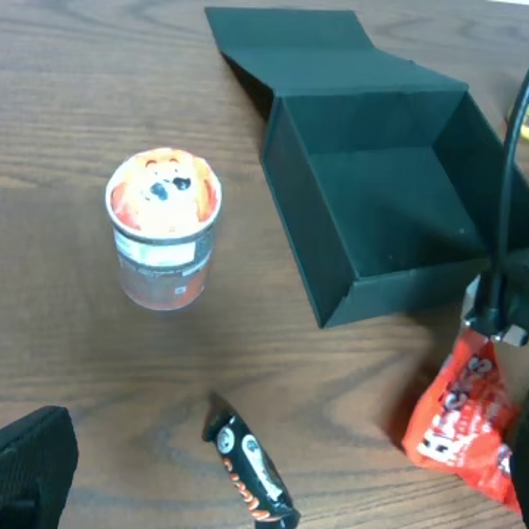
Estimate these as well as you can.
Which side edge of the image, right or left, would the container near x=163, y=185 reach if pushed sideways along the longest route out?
right
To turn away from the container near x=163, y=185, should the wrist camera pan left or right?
right
